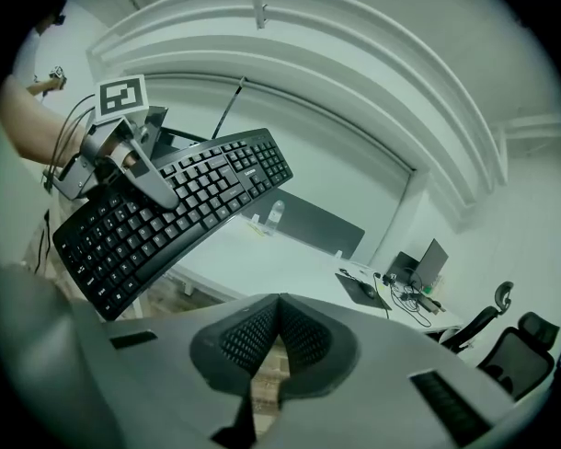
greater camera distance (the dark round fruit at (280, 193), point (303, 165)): not in frame
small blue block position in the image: not found
